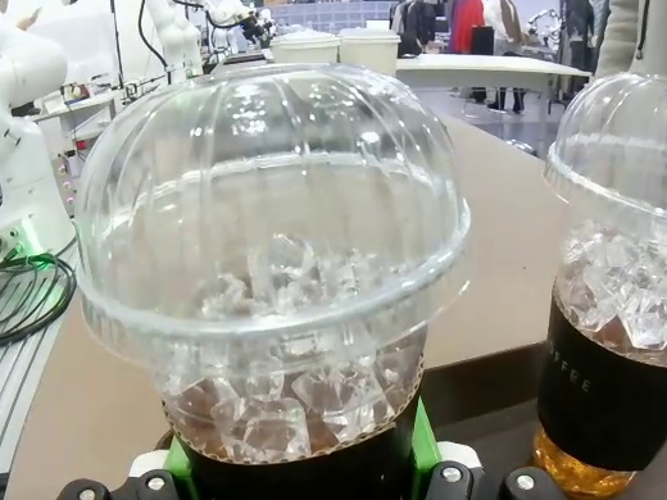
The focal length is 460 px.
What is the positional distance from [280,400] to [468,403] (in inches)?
6.80

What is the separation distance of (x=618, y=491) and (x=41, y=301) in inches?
28.30

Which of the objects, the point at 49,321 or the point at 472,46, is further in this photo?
the point at 472,46

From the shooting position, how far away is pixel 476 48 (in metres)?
5.311

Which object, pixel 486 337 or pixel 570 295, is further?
pixel 486 337

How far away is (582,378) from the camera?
0.143 metres

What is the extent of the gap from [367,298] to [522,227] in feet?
1.294

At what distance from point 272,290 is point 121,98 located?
275.8 cm

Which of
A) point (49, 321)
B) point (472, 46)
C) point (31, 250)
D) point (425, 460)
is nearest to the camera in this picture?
point (425, 460)

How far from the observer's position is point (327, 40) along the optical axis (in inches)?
24.58

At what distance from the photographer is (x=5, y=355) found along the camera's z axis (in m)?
0.519

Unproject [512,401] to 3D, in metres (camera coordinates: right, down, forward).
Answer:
(0.099, 0.084, 0.235)

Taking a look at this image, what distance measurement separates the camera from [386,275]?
0.087 meters

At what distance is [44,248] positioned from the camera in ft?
2.424

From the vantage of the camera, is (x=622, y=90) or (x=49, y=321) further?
(x=49, y=321)

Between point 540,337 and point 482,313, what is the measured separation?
0.047m

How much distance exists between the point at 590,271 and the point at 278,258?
0.107 m

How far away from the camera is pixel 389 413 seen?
100 mm

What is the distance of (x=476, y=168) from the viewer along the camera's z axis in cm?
59.6

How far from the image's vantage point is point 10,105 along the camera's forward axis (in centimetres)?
64.2

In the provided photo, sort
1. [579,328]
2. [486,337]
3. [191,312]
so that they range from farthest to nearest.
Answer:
[486,337]
[579,328]
[191,312]

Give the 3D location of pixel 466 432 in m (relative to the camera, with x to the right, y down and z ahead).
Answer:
(0.069, 0.095, 0.223)

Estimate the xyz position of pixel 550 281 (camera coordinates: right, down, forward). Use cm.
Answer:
(17.6, 2.4, 34.9)
